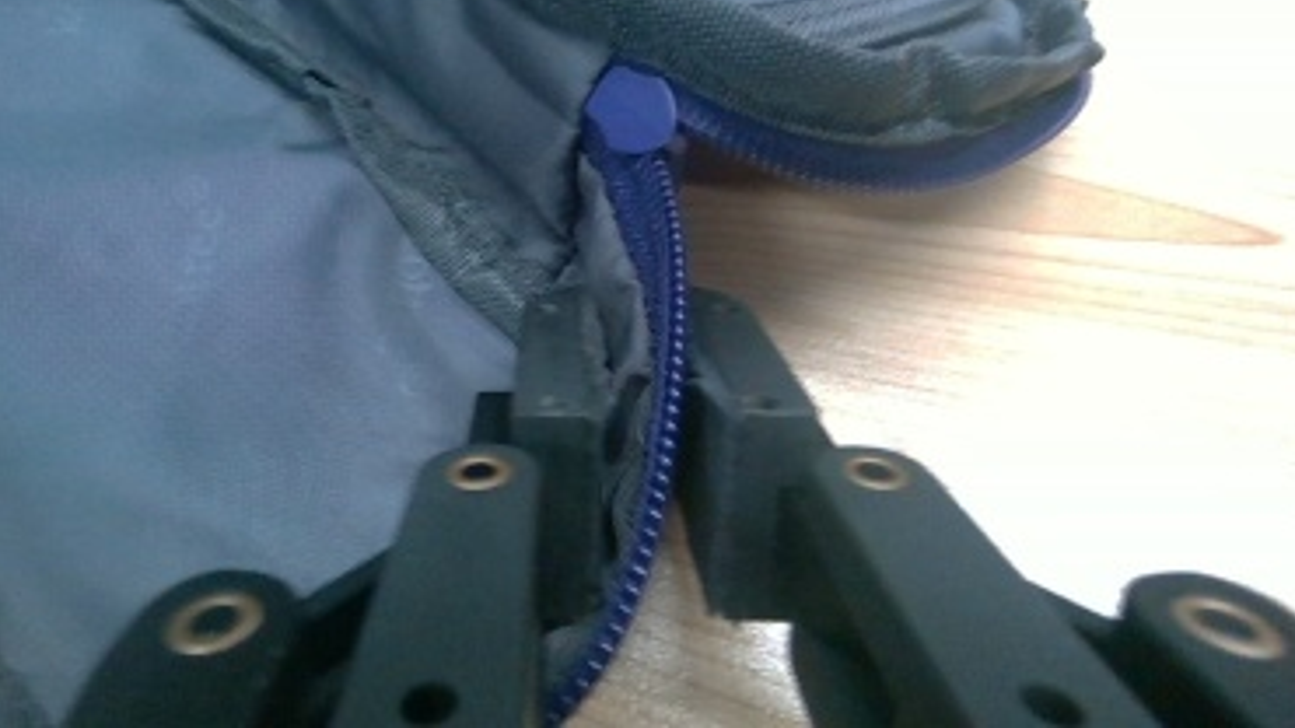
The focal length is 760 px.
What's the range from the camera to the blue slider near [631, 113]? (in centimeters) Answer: Around 8.7 cm.
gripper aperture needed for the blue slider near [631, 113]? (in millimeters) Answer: Around 11 mm.
